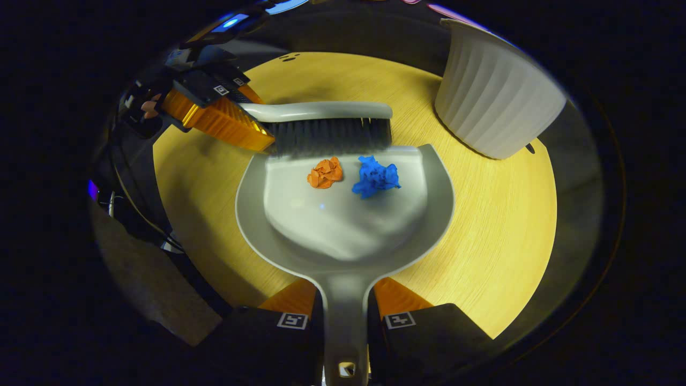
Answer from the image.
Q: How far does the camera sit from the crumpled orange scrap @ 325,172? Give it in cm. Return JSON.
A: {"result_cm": 18.6}
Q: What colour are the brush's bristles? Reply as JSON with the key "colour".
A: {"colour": "black"}
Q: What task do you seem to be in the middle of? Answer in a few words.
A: Sweeping up crumpled scraps
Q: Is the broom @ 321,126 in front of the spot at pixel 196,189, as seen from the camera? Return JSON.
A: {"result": true}
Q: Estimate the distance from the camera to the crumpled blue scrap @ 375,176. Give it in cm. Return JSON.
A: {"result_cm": 17.9}
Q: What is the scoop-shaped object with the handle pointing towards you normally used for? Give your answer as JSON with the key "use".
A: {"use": "collecting swept-up dirt and debris"}
